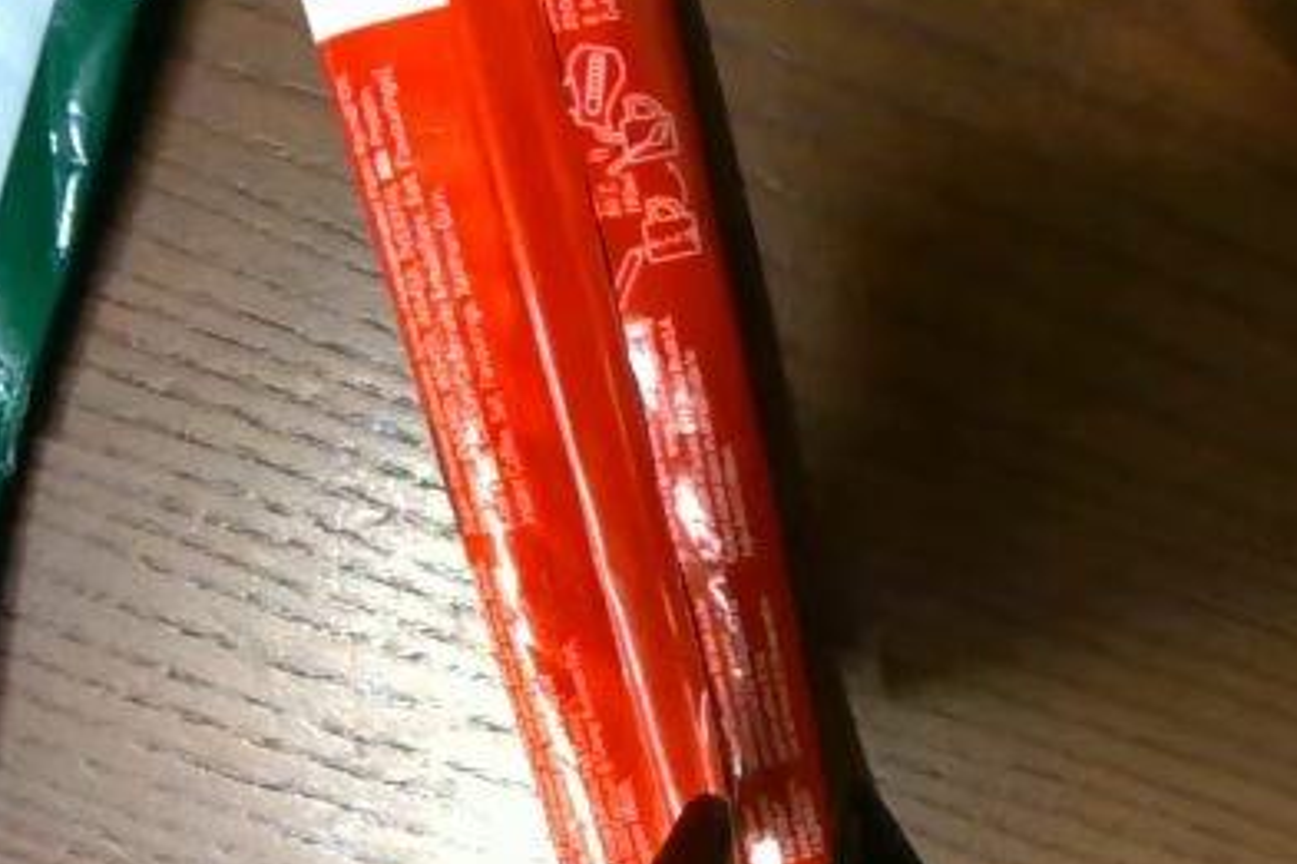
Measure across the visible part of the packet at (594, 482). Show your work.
True size ~ 2.7 cm
Edge pixels: (460, 522), (758, 434)
Size in the image = sqrt((758 - 460)**2 + (522 - 434)**2) = 311 px
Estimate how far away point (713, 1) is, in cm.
9.1
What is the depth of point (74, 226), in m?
0.10
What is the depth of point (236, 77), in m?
0.10
